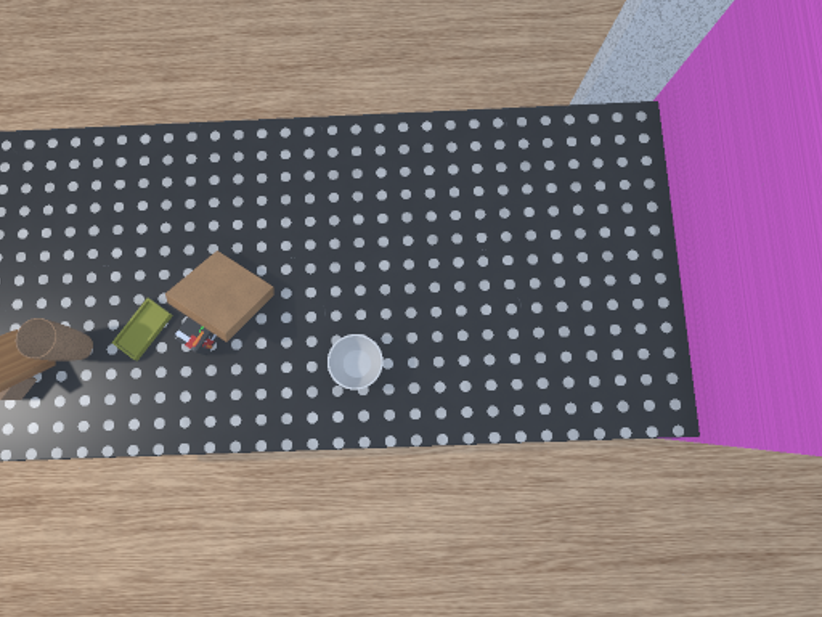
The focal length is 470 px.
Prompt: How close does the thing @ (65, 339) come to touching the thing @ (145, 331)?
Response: 3.7 cm

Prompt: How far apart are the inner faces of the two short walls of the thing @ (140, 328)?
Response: 8.9 cm

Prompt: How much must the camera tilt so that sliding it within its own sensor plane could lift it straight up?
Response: 78°

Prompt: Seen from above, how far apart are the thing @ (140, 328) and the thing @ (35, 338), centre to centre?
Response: 11.3 cm

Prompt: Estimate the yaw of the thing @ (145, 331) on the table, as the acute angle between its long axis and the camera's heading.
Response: 31°

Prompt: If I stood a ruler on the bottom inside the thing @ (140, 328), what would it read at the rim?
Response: 0.8 cm

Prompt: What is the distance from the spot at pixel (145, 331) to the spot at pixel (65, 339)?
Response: 11.4 cm

